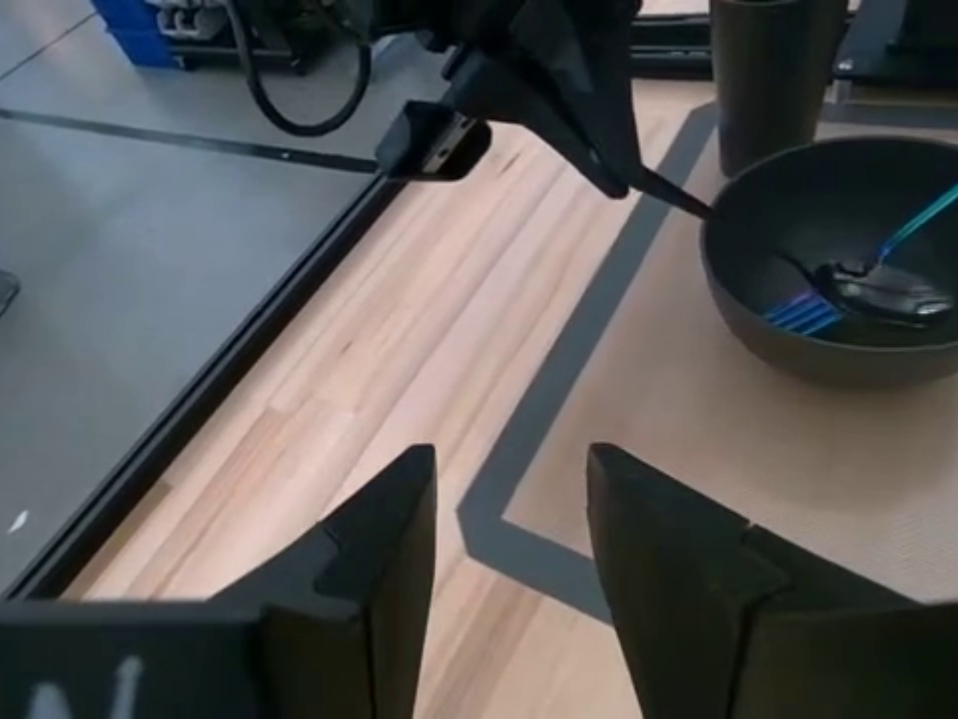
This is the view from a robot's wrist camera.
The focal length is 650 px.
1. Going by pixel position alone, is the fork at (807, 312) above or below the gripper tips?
Above
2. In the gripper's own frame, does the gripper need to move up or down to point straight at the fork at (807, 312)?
Down
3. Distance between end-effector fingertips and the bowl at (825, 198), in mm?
343 millimeters
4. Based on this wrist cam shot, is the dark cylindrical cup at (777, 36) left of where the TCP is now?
No
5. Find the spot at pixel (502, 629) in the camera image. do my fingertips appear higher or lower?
Higher
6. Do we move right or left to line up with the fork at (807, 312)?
Right
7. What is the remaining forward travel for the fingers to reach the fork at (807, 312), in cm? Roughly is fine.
25 centimeters
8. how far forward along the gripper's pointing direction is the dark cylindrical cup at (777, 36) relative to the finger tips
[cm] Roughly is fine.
30 centimeters
